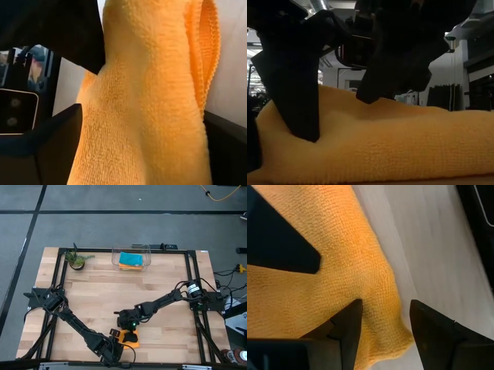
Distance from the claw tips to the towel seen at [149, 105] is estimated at 1.2 inches.
